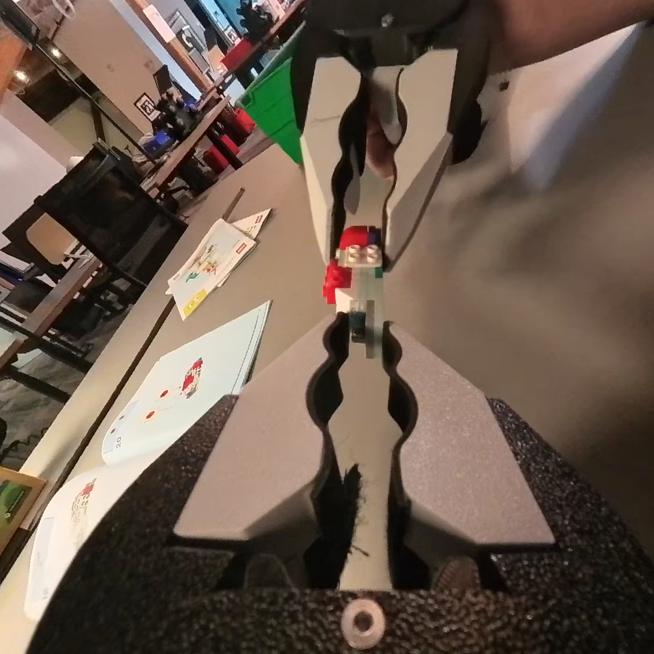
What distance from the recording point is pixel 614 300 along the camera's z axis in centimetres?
15.0

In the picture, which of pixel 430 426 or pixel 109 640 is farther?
pixel 430 426

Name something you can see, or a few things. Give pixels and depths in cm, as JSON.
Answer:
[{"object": "grey table", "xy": [591, 350], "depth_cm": 14.3}]

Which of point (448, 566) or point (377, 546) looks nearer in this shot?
point (448, 566)

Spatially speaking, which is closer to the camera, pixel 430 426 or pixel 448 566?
pixel 448 566

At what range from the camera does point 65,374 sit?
13.818 feet

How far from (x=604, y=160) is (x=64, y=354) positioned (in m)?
2.612

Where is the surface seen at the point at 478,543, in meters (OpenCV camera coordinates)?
(0.026, 0.037, 0.057)

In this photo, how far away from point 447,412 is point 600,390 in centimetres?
8.7

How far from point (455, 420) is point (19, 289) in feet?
17.481

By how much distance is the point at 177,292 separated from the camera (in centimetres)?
54.5

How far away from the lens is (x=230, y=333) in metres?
0.365

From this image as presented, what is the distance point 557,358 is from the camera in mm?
149

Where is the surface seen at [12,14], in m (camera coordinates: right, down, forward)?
(-1.851, -1.836, 2.642)

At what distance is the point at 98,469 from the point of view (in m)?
0.313

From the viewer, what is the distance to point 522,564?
0.178ft

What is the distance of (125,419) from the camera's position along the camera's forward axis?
1.201 feet

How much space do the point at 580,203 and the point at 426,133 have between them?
9.4cm
